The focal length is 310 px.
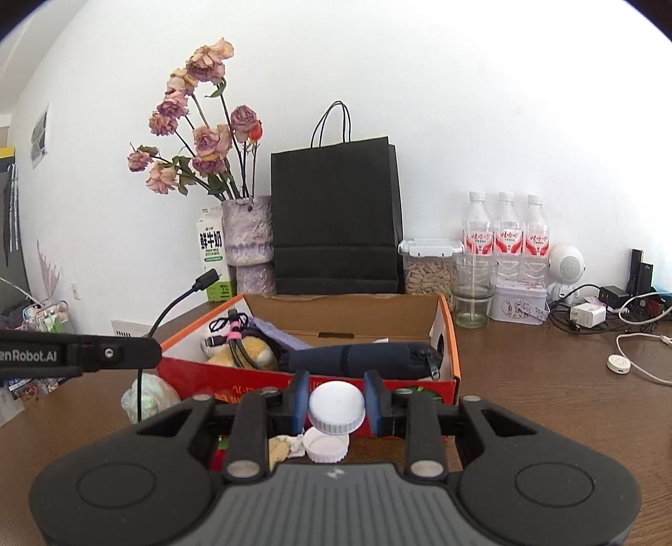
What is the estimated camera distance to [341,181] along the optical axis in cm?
55.4

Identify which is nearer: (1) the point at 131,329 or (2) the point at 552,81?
(2) the point at 552,81

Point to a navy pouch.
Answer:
(361,357)

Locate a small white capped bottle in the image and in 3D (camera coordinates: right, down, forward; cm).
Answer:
(336, 410), at (0.0, 4.1, 11.6)

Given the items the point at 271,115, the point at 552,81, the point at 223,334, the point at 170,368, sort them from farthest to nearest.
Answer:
the point at 271,115 → the point at 552,81 → the point at 223,334 → the point at 170,368

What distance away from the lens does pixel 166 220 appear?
86.2cm

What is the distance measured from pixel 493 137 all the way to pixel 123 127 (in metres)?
1.192

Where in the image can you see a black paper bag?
[336, 219]

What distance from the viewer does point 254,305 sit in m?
0.524

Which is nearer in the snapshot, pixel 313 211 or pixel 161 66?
pixel 313 211

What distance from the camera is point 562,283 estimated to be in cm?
51.5

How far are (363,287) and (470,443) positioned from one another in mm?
532

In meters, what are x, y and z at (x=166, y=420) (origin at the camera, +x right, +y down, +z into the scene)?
(-0.048, 0.033, 0.073)

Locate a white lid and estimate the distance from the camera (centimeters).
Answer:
[326, 447], 25.2 centimeters

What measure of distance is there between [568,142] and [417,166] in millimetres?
355

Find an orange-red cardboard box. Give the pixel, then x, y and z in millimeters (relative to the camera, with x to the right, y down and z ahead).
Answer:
[452,336], at (119, 34, 308)

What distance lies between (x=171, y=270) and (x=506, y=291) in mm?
943

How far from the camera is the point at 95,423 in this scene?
0.286 m

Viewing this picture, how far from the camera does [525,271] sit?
542 mm

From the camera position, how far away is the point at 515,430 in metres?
0.070

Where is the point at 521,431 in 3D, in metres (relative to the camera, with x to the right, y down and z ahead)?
(0.050, 0.035, 0.068)

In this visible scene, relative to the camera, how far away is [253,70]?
62.2cm
